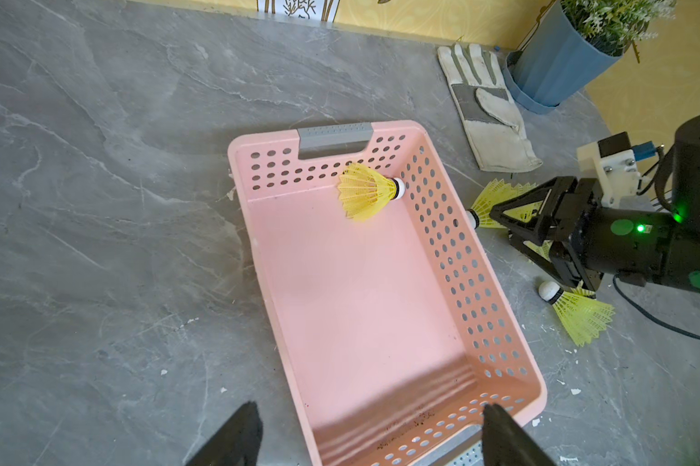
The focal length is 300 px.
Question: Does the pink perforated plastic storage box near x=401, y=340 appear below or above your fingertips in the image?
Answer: above

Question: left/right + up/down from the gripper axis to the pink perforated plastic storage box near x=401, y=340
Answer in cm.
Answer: 3.9 centimeters to the right, then 14.6 centimeters down

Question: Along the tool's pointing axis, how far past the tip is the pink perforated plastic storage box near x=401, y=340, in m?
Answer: around 0.191 meters

